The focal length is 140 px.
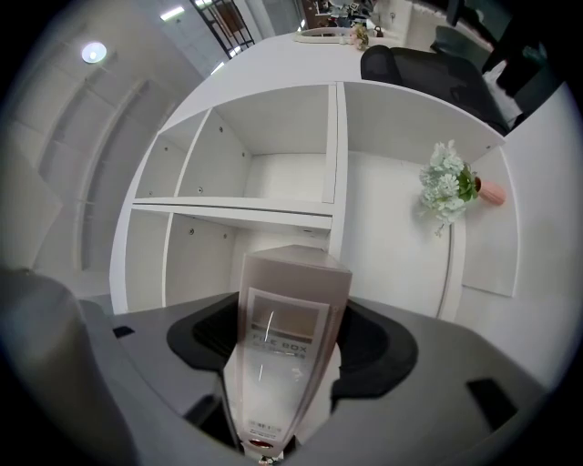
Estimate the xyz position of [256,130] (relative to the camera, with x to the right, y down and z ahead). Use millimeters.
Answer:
(-104, -303, 357)

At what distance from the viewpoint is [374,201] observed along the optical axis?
0.39 metres

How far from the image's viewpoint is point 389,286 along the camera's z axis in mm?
348

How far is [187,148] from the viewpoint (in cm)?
44.3

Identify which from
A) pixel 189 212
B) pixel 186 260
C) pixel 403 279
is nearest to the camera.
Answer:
pixel 189 212

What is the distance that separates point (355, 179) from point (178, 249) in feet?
1.74

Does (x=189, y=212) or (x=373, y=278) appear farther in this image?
(x=373, y=278)

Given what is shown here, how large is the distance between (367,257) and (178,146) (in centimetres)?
81.0

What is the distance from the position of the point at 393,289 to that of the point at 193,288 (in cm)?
57.4

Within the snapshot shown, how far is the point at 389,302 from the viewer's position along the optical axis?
34.1 centimetres

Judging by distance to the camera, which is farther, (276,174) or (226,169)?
(276,174)

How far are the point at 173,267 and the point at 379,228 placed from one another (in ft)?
1.81

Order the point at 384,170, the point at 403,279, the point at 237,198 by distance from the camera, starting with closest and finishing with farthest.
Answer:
the point at 237,198
the point at 403,279
the point at 384,170

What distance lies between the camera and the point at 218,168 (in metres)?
0.34

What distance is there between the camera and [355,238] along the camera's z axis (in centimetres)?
38.8

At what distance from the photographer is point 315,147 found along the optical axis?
411 millimetres

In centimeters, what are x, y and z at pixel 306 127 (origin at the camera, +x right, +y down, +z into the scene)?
(4.4, -28.6, 33.0)

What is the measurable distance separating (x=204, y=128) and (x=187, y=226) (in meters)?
0.25

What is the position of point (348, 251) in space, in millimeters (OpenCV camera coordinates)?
(171, 63, 390)

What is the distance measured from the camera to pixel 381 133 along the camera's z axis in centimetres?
30.0

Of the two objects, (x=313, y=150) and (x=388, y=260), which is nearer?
(x=388, y=260)

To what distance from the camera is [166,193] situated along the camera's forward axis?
43.2 cm

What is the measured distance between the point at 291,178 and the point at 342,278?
436mm
